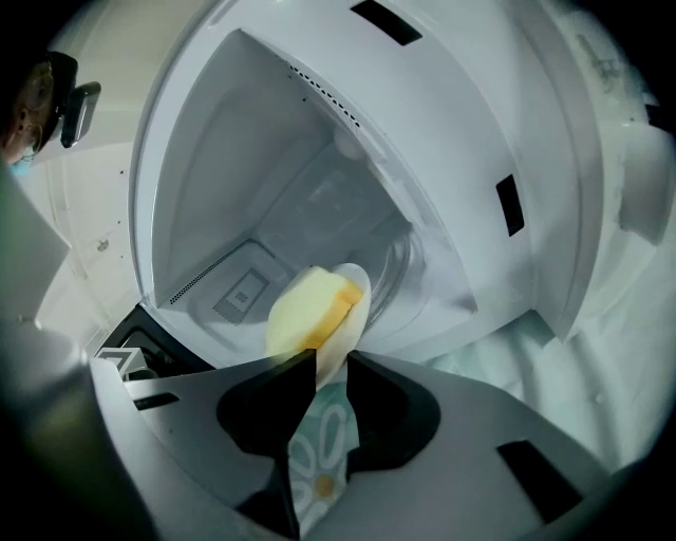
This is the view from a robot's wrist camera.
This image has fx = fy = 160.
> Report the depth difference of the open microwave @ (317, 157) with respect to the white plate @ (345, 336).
5.3 inches
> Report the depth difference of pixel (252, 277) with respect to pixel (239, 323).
3.2 inches
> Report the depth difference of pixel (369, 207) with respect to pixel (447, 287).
7.6 inches
